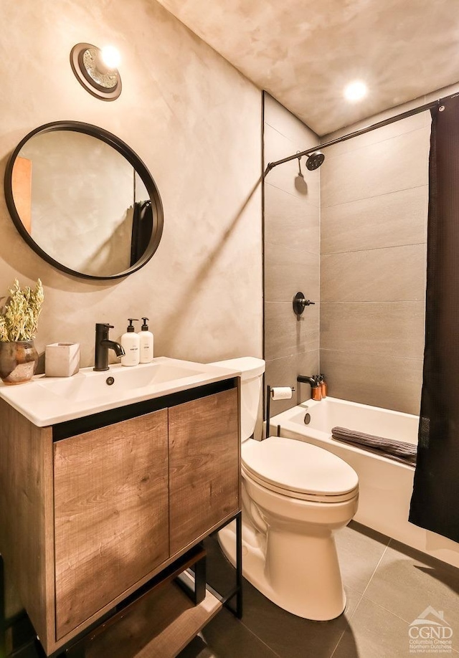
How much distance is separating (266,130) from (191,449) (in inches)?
80.1

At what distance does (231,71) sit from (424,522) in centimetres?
262

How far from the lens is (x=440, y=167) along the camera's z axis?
5.05 ft

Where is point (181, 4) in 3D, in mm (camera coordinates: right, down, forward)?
(-224, -1503, 1496)

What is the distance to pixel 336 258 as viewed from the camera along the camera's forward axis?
2.57 meters

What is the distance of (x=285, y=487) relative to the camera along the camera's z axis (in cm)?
126

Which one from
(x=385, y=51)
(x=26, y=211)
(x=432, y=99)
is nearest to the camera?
(x=26, y=211)

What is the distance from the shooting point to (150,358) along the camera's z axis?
1373 mm

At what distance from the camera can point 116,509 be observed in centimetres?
82

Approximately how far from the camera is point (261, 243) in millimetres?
2117

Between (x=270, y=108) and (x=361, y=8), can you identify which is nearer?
(x=361, y=8)

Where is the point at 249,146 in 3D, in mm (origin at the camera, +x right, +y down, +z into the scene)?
(126, -1125, 1992)

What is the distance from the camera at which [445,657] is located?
1123 millimetres

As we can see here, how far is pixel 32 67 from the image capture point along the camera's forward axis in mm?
1119

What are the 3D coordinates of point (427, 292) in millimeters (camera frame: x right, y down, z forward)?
(975, -182, 1588)

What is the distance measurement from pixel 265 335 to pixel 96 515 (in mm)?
1519

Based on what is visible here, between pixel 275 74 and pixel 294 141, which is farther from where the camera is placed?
pixel 294 141

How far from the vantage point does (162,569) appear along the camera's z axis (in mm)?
954

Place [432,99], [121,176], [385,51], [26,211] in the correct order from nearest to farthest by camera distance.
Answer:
[26,211] → [121,176] → [385,51] → [432,99]

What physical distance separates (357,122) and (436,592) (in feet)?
9.46

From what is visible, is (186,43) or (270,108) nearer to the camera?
(186,43)

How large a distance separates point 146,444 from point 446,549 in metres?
1.61

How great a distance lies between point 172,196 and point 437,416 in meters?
1.67
